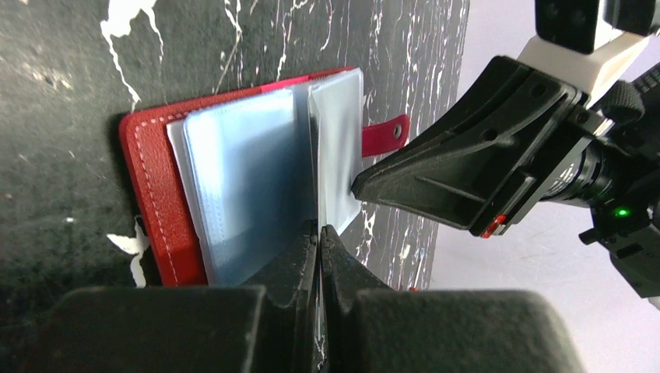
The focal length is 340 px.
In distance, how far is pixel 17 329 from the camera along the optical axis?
7.5cm

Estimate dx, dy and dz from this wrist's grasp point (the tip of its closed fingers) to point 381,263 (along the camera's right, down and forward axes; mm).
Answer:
(64, 61, 207)

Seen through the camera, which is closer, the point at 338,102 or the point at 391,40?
the point at 338,102

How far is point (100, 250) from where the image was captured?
90 mm

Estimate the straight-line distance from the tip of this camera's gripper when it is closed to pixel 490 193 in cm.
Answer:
11.7

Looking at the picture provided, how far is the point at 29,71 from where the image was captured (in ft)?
0.232

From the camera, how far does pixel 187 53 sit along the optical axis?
4.13 inches

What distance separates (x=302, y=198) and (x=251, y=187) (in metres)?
0.041

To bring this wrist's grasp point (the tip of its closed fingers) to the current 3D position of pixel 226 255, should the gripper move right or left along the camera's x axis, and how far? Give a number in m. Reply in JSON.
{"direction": "left", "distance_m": 0.034}

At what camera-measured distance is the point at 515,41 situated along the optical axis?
0.683 meters

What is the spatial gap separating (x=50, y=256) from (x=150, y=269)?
0.029 metres

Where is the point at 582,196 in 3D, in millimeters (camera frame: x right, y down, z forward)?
(183, 5, 236)

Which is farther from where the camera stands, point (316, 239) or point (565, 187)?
point (565, 187)

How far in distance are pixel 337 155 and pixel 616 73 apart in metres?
0.163

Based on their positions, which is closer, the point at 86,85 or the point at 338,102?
the point at 86,85

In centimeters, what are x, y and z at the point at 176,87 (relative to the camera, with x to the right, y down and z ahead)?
(-4.5, -3.2, 10.3)

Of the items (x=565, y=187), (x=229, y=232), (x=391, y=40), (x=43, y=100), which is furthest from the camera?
(x=391, y=40)

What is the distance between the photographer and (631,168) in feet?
0.762

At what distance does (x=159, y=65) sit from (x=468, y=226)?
193mm

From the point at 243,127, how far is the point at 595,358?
0.865m

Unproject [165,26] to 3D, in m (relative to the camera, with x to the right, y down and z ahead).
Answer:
(-0.046, -0.047, 0.097)

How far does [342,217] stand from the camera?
19.9 cm

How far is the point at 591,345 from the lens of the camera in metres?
0.664

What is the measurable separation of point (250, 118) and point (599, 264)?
785 millimetres

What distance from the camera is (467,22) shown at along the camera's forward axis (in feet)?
2.357

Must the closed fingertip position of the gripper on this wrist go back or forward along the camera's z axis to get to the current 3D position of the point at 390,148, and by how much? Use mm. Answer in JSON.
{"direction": "forward", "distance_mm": 64}

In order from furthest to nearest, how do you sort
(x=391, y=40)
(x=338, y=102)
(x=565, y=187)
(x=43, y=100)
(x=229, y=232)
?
(x=391, y=40), (x=565, y=187), (x=338, y=102), (x=229, y=232), (x=43, y=100)
